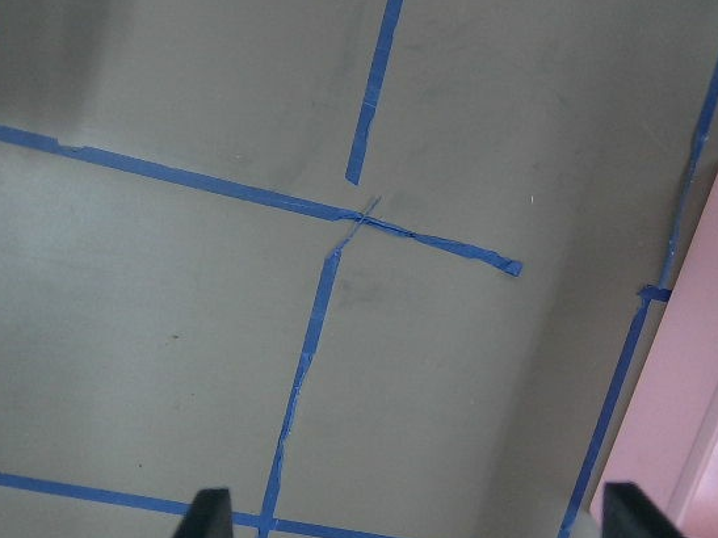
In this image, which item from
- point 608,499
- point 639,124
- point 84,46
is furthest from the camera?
point 639,124

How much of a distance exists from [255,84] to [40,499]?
1.072 ft

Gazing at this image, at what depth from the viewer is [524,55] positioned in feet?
1.360

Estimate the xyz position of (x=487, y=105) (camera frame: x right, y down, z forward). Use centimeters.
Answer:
(8.8, -11.2, 41.7)

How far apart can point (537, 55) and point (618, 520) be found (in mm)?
352

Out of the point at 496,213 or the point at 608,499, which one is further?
the point at 496,213

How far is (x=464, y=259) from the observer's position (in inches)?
17.07

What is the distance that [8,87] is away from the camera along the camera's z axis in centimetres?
38.6

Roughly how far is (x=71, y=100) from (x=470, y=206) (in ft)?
0.889

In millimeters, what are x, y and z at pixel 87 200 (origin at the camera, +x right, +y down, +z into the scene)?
(-178, -45, 401)

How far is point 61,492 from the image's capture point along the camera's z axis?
0.431 metres

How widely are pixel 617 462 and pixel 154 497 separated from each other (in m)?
0.347

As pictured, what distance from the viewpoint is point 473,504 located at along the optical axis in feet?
1.530

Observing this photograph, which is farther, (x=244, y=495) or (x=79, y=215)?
(x=244, y=495)

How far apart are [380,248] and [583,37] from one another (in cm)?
20.0

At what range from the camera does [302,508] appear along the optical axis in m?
0.452

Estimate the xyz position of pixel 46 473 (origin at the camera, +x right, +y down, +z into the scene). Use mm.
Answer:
(-220, 144, 428)

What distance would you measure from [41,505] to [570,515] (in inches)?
15.63

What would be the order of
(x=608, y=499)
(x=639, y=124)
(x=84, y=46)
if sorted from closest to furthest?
1. (x=608, y=499)
2. (x=84, y=46)
3. (x=639, y=124)

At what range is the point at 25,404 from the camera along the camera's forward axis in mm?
419

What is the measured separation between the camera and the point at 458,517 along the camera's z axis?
1.532 ft

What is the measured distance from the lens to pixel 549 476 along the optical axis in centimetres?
46.9

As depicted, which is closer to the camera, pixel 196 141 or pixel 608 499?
pixel 608 499
